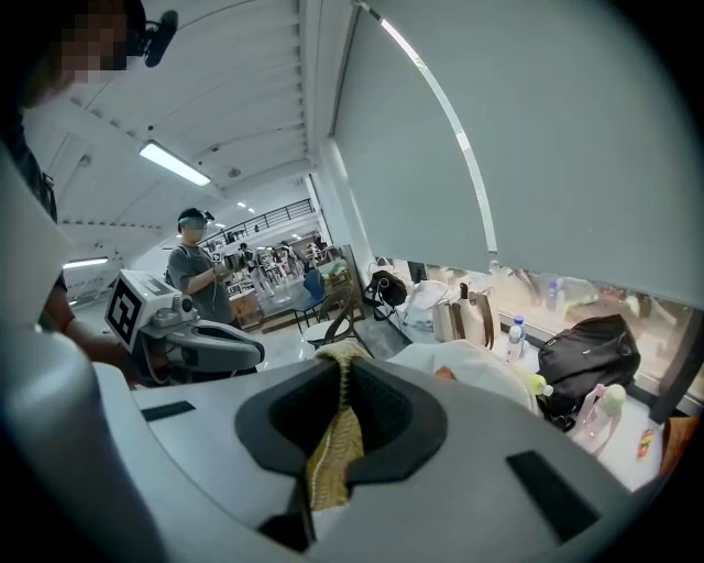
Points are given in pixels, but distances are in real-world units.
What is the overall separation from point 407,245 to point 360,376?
1321 mm

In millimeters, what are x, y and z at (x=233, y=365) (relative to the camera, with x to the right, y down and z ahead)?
(-123, 97, 146)

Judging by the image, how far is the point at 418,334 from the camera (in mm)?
1143

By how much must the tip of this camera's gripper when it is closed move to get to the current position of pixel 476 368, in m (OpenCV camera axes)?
(0.453, 0.272, 0.345)

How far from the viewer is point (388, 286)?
1.434m

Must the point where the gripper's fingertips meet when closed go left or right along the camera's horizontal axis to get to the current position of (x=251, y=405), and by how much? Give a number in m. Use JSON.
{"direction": "left", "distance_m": 0.028}

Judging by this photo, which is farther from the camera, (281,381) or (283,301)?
(283,301)

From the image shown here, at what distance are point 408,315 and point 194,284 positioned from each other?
1392mm

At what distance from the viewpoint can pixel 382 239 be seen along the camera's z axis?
5.798 feet

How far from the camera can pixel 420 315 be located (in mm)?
928

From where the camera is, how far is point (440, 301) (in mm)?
812

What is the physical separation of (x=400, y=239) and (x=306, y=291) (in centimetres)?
196.5

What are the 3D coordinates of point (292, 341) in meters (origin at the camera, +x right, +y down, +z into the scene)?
(-0.793, 0.928, 2.196)

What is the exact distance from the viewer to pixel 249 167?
2389 mm

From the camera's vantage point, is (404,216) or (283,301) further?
(283,301)

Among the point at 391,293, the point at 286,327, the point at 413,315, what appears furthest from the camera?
the point at 286,327

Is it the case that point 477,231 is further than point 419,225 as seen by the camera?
No

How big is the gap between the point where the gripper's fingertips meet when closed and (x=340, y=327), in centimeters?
128.5

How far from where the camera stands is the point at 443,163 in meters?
0.641

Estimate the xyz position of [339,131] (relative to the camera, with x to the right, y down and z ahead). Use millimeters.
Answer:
(-112, -1793, 1693)

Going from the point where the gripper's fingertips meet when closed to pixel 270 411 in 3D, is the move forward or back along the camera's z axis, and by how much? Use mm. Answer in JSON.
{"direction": "back", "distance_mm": 60}

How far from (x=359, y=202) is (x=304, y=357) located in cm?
200.6

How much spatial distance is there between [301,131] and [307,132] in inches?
4.11

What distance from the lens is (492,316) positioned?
2.109ft

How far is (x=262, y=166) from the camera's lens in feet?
8.344

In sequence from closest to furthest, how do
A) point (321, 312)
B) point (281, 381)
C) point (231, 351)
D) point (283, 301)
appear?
point (281, 381) < point (231, 351) < point (321, 312) < point (283, 301)

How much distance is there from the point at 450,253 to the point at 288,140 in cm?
284.4
